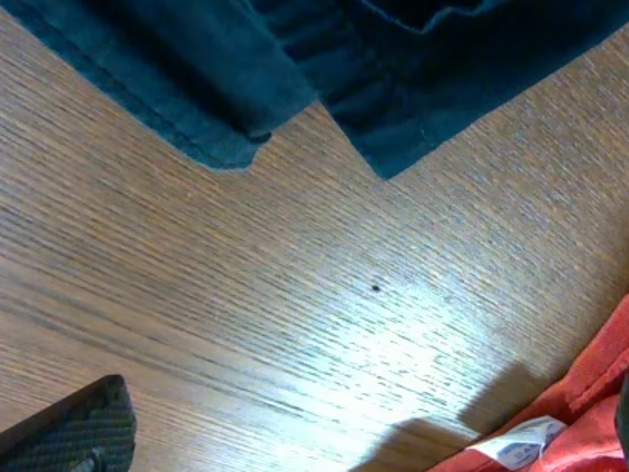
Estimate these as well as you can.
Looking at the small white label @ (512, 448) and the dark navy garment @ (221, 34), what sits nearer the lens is the dark navy garment.
